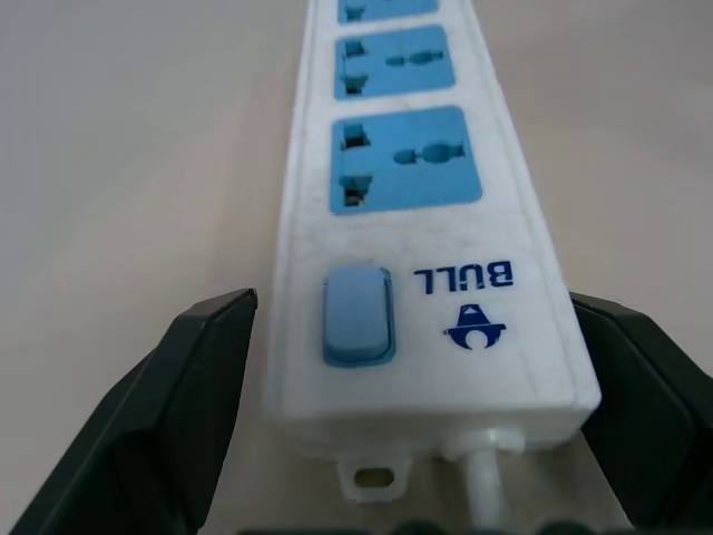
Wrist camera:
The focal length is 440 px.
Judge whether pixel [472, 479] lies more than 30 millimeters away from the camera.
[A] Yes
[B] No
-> A
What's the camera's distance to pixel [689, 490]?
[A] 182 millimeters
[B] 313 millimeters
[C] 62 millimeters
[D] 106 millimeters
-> C
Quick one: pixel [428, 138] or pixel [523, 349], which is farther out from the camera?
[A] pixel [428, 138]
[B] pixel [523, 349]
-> A
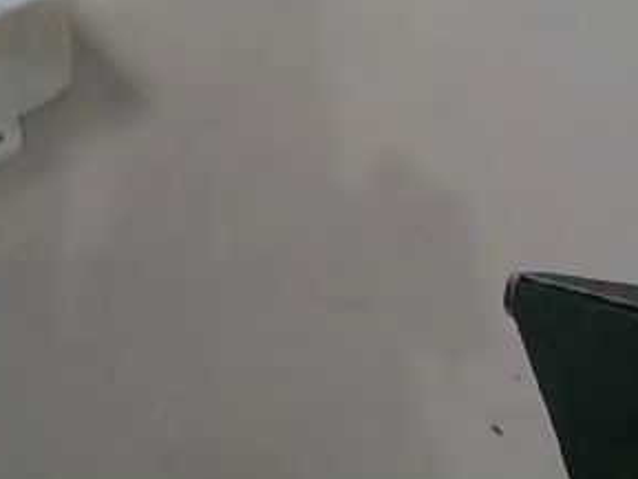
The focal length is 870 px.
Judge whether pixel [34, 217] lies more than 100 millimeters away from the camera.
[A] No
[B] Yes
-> B
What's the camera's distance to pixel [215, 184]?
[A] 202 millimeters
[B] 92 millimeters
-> A
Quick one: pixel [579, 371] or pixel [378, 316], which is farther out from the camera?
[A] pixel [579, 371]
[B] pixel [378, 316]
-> B
